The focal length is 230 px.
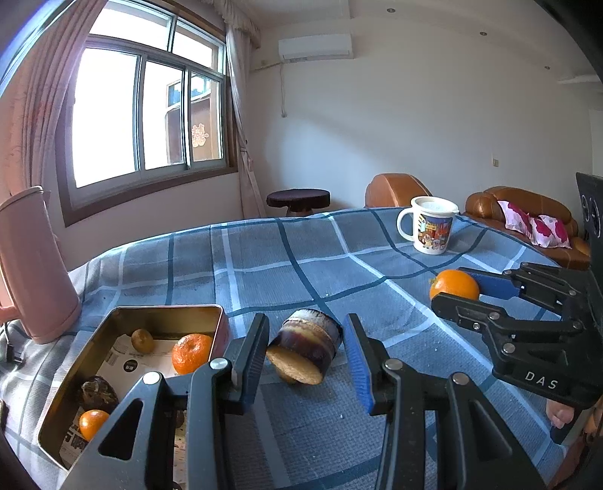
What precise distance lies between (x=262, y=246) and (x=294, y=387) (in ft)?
0.87

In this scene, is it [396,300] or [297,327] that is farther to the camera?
[396,300]

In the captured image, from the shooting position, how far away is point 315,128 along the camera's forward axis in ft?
7.53

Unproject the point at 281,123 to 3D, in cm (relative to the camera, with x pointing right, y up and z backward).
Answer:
(-22.2, 135.9, -234.4)

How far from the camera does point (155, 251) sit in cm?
35.6

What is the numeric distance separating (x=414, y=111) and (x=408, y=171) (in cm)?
69.6

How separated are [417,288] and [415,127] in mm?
2421

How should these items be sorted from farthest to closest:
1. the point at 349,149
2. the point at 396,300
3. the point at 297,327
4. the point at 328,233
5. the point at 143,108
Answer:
the point at 349,149, the point at 143,108, the point at 328,233, the point at 396,300, the point at 297,327

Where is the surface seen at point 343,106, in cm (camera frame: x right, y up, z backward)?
(44.1, 149.1, -213.4)

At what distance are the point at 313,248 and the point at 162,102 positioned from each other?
172.8 centimetres

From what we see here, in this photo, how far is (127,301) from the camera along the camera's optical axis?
27.7 cm

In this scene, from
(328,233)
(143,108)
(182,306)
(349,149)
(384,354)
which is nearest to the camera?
(384,354)

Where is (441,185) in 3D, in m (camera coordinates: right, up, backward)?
(1.544, 0.690, -2.183)

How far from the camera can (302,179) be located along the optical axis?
100.13 inches

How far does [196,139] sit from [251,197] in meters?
0.87

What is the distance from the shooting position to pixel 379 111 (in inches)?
81.38

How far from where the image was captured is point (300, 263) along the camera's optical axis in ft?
1.25

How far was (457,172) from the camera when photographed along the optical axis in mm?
2076

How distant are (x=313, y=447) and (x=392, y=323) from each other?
16.3 cm

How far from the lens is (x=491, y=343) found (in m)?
0.08

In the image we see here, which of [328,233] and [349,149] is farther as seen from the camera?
[349,149]

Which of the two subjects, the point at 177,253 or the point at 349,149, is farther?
the point at 349,149

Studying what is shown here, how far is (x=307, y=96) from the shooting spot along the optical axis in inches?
85.41
